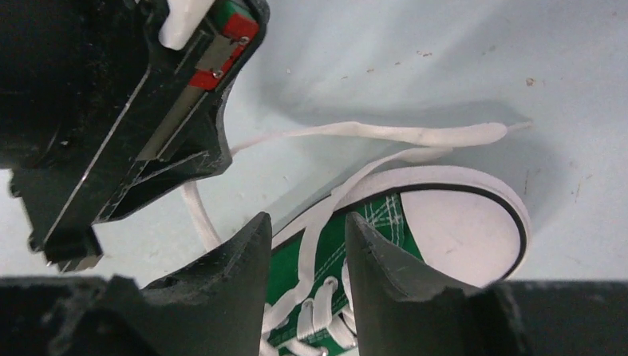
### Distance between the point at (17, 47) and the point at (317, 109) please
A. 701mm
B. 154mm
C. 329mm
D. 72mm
B.

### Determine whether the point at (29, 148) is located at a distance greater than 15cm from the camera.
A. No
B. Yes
A.

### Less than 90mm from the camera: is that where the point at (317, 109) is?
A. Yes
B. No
B.

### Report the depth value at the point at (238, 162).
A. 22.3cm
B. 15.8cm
A.

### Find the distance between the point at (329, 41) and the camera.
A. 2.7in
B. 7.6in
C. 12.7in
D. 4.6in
B.

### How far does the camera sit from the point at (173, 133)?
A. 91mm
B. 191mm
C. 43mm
A.

